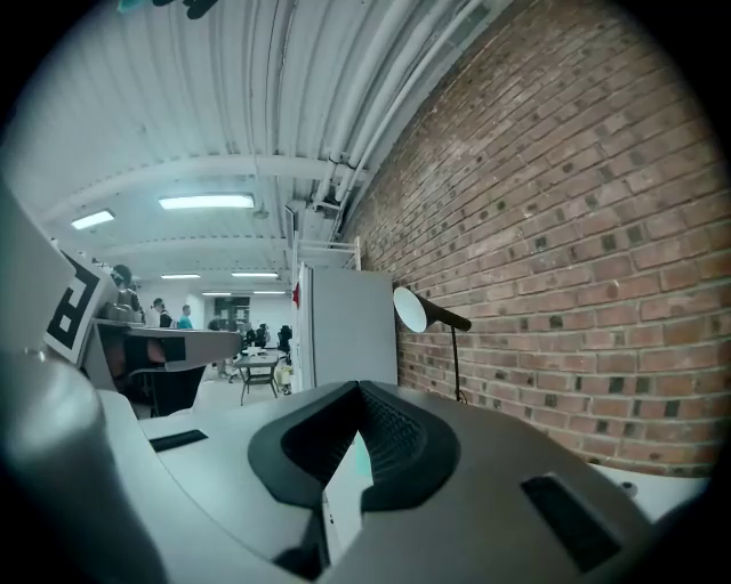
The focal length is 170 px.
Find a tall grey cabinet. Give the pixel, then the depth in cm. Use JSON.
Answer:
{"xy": [350, 332], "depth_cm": 89.0}

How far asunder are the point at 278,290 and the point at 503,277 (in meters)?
4.129

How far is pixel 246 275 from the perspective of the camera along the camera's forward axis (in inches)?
138.61

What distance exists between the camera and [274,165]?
134.2 centimetres

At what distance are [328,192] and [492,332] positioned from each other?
1800mm

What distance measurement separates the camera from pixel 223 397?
1934 millimetres

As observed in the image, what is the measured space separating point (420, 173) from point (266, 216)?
175.4cm

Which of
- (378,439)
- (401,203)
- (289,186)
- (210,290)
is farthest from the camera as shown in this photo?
(210,290)

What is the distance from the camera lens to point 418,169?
0.877 metres

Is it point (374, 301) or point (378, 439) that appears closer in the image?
point (378, 439)

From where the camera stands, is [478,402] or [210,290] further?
[210,290]

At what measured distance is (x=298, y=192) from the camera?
6.408ft

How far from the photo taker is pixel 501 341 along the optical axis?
49.0cm

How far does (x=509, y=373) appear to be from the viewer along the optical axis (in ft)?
1.464

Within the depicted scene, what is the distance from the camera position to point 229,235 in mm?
2591

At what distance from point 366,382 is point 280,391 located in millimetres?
3101

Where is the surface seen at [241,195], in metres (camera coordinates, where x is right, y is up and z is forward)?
(-1.222, 0.971, 1.356)

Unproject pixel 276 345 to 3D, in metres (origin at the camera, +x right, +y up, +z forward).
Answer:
(-1.966, -1.151, 3.525)
